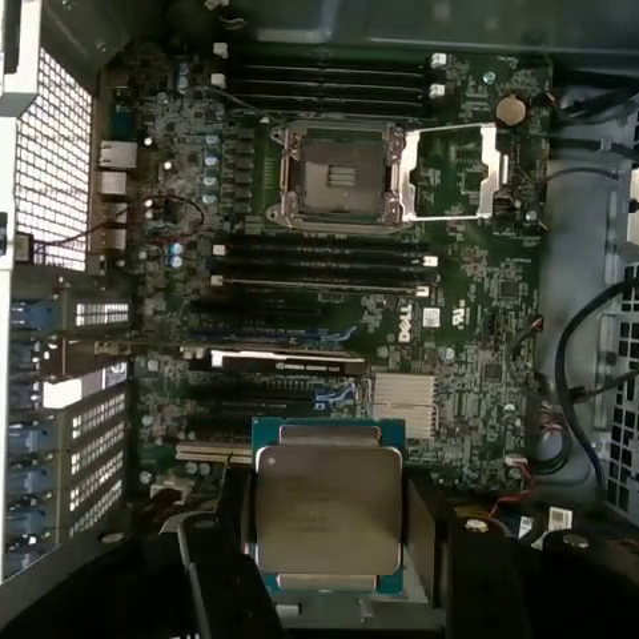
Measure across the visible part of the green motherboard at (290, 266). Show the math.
True size ≈ 29.0 cm
Opposite edges: (127, 265), (537, 270)
Apparent size = √((537 − 127)² + (270 − 265)²) = 410 px
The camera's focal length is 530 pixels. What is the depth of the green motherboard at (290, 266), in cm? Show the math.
Depth = focal length × true size ÷ apparent size = 530 × 29.0 ÷ 410 = 37.5 cm
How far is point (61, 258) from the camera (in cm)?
29.6
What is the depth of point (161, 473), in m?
0.378
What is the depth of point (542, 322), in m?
0.355
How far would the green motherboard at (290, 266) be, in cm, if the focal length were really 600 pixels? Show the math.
Depth = focal length × true size ÷ apparent size = 600 × 29.0 ÷ 410 = 42.4 cm
